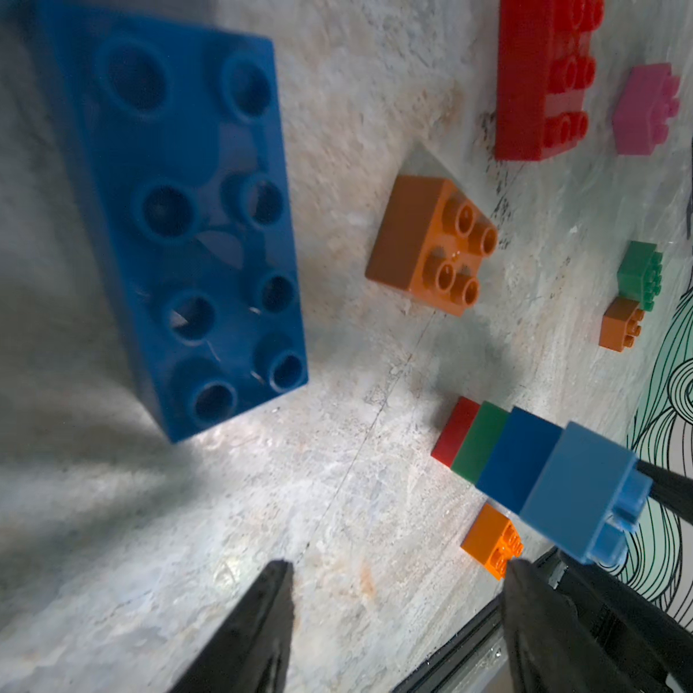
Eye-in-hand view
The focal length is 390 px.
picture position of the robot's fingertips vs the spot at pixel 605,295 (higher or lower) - lower
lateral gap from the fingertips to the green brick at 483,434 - 0.037 m to the right
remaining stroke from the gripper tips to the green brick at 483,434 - 0.072 m
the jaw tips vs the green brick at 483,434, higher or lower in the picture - lower
